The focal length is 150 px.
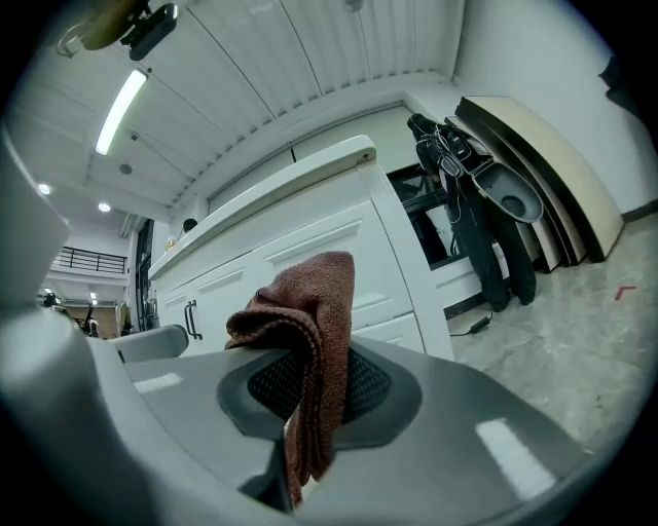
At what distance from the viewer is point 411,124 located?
3.206 ft

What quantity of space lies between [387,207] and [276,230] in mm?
244

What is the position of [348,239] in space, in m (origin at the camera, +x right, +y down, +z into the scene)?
(0.039, -0.035, 0.298)

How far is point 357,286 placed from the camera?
282mm

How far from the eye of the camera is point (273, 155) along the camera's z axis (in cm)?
197.8

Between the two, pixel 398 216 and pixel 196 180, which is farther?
pixel 196 180

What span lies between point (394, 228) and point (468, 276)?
1.224 m

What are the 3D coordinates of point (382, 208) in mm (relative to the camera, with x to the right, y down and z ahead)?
(106, -97, 283)

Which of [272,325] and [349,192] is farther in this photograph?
[349,192]

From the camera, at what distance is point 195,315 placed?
386 millimetres

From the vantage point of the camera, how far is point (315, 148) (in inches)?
70.22

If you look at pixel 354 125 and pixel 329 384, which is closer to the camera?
pixel 329 384

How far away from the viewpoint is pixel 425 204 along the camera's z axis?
4.501ft

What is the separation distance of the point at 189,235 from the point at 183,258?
121 mm

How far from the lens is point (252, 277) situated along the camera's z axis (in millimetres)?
343

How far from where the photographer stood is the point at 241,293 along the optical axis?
0.349 m

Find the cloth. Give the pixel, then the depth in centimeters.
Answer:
(305, 314), 7.8 centimeters

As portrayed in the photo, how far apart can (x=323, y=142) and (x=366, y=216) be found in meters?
2.062
